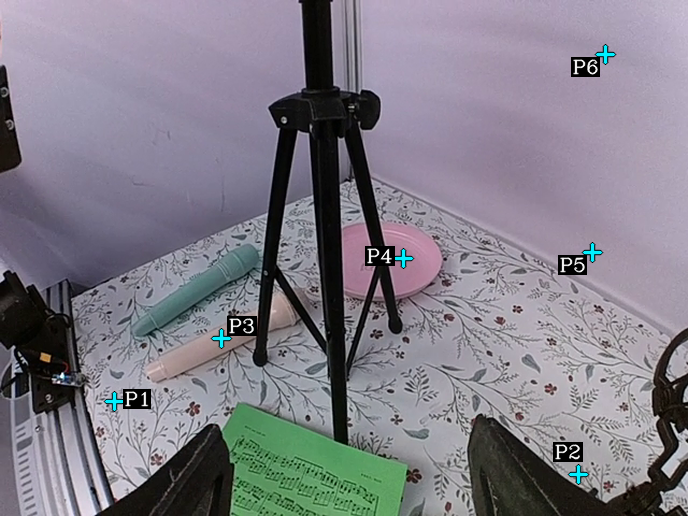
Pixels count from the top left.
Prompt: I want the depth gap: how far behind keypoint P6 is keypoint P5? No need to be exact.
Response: About 0.14 metres.

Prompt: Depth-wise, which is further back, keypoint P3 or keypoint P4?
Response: I'd go with keypoint P4.

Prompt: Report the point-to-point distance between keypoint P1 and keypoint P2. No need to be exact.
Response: 0.55 metres or so.

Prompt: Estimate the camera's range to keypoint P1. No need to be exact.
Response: Approximately 0.38 metres.

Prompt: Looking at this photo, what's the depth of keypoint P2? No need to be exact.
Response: 0.28 metres.

